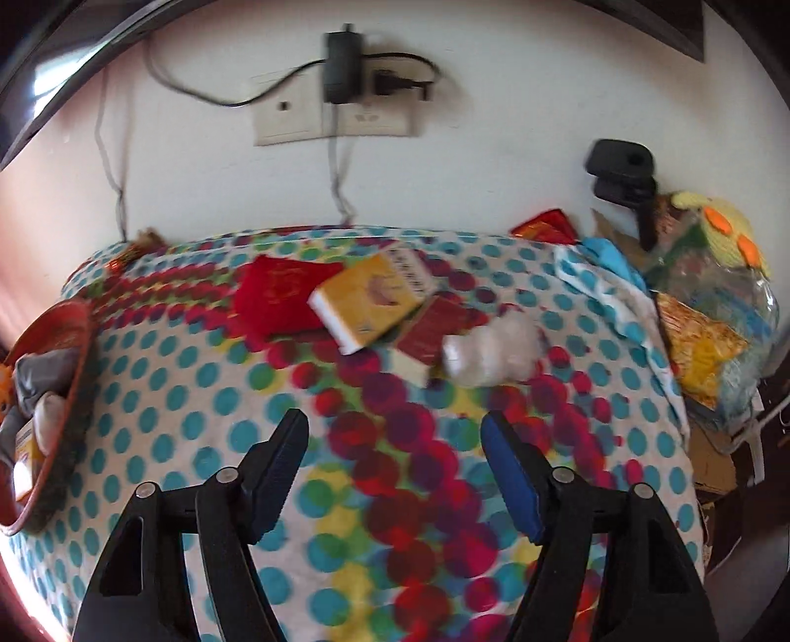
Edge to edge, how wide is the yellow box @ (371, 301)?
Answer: About 2.1 inches
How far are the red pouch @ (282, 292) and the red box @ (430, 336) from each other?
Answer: About 4.5 inches
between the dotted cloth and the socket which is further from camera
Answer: The socket
